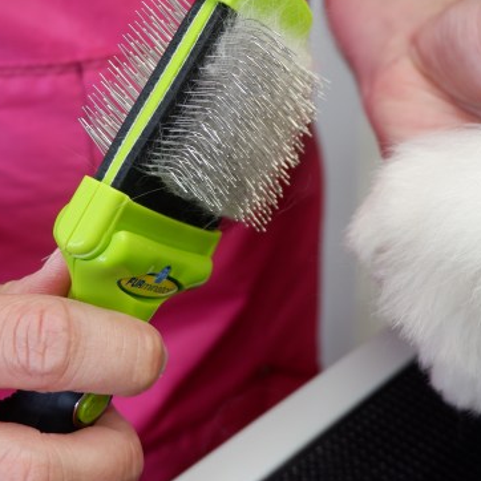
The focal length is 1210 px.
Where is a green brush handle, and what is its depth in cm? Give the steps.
Pixel: (114, 282)
Opposite edges: (37, 428), (149, 210)
Span in pixels = √((149 − 37)² + (428 − 210)²) = 245 px
True span ≈ 6.5 cm
Depth = focal length × true span ÷ span in pixels = 1210 × 6.5 ÷ 245 = 32.1 cm
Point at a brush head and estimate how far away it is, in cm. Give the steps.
Pixel: (209, 110)
Opposite edges: (142, 7), (273, 211)
Span in pixels = √((273 − 142)² + (211 − 7)²) = 242 px
True span ≈ 6.6 cm
Depth = focal length × true span ÷ span in pixels = 1210 × 6.6 ÷ 242 = 33.0 cm
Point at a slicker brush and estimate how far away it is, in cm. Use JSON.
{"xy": [184, 146], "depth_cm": 31.5}
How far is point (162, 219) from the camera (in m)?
0.319
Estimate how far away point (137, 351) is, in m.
0.316
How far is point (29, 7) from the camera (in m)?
0.479
